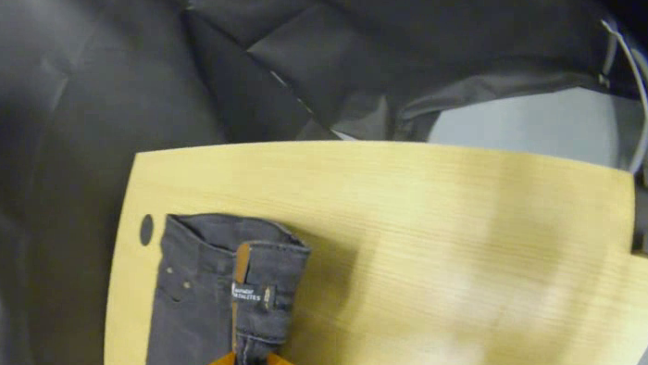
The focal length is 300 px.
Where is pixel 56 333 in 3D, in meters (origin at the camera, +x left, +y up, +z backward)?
(0.475, -0.302, -0.305)

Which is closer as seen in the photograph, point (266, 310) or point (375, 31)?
point (266, 310)

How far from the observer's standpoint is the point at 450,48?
0.661 m

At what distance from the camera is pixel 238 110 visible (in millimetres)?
663

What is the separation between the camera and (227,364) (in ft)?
0.339

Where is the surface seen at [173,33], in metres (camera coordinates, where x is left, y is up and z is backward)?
(0.269, 0.359, -0.478)

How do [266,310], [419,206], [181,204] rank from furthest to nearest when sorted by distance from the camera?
[181,204] → [419,206] → [266,310]

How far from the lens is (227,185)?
0.319m

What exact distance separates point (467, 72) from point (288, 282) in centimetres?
87.1

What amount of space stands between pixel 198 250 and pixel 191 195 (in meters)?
0.107

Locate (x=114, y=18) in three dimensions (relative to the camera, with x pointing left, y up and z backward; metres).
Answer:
(0.348, 0.381, -0.376)

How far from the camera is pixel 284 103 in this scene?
2.702 ft

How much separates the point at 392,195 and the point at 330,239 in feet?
0.206

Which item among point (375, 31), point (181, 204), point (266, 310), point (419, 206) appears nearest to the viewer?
point (266, 310)

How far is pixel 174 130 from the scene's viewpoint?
0.529 m

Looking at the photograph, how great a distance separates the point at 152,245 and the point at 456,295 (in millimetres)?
404

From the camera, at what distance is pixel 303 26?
2.004 feet

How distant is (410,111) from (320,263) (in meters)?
0.799

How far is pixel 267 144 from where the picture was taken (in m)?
0.299

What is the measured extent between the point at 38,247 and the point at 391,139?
3.125ft

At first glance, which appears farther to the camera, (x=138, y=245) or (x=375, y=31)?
(x=375, y=31)

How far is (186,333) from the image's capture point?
26.3 centimetres

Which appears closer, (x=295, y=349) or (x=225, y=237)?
(x=295, y=349)
